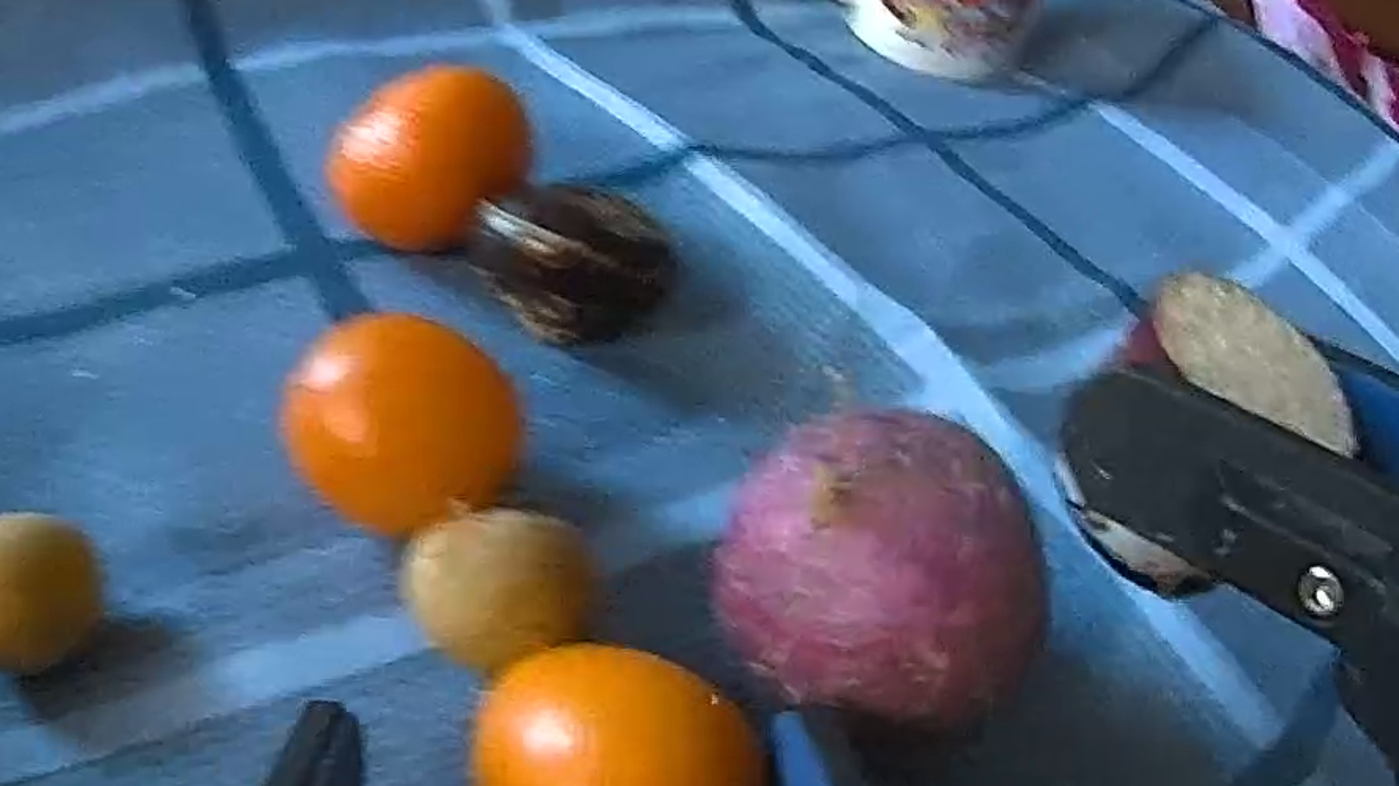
In a depth image where larger numbers mean farther from the camera, which would have the larger value, the dark round fruit at (578, 259) or the orange at (613, 771)? The dark round fruit.
For the dark round fruit at (578, 259) and the orange at (613, 771) to be equally far from the camera by moving only the orange at (613, 771), should the orange at (613, 771) go toward the camera or away from the camera? Away from the camera.
